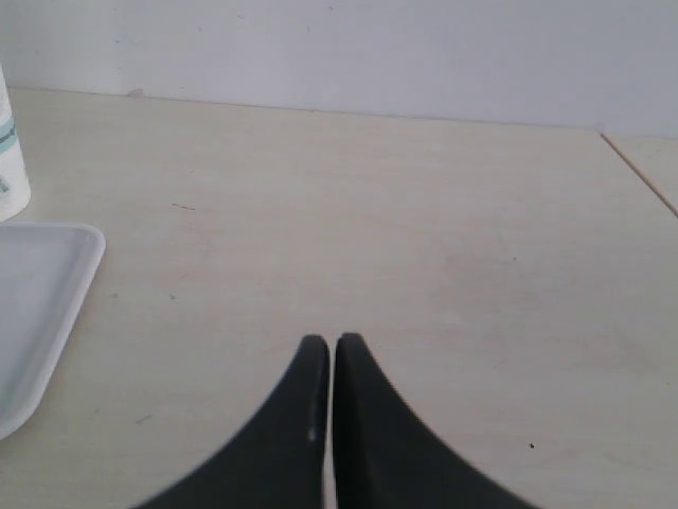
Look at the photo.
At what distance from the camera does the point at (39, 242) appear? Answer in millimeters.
411 mm, roughly.
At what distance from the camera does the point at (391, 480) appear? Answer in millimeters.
64 mm, roughly.
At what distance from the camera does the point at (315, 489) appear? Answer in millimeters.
64 mm, roughly.
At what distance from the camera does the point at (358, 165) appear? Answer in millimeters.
564 mm, roughly.
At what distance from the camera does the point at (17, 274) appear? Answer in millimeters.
380 mm, roughly.
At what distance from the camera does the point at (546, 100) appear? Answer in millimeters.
664 mm, roughly.
